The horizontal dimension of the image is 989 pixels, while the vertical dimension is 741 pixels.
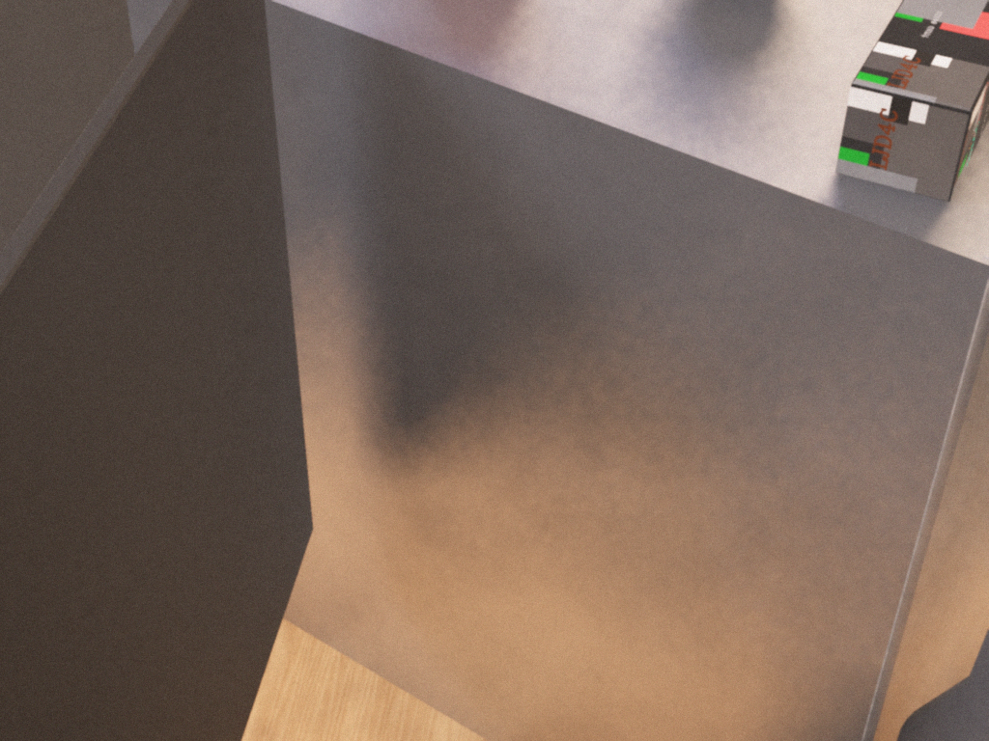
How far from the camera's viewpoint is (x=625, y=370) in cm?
71.2

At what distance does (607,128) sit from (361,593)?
1.377 feet

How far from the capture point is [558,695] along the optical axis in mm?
890

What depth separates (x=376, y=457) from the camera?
0.871 meters

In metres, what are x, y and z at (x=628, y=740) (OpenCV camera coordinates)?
(0.076, 0.209, 0.873)

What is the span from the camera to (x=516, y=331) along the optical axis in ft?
2.436

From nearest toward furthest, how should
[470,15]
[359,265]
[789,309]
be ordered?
[789,309]
[470,15]
[359,265]

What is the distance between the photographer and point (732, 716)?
0.804 meters

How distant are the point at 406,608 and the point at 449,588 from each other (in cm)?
5.2

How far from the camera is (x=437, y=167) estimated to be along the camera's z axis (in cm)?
71.4

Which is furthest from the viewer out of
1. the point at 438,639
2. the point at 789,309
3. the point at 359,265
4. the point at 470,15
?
the point at 438,639

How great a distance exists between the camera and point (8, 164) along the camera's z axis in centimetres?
310.7

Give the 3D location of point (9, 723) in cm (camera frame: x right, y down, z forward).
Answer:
(-15.3, 11.1, 48.7)

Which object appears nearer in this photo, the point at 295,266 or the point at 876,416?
the point at 876,416

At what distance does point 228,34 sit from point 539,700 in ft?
1.475

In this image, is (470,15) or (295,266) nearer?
(470,15)

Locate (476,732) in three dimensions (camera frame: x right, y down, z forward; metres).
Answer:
(-0.011, 0.227, 0.968)

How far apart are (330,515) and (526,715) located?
0.167 metres

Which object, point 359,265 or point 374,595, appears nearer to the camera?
point 359,265

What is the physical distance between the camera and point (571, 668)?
2.848 ft

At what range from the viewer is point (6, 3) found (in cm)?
363.0

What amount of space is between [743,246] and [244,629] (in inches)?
12.53

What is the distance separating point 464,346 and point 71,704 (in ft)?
0.971
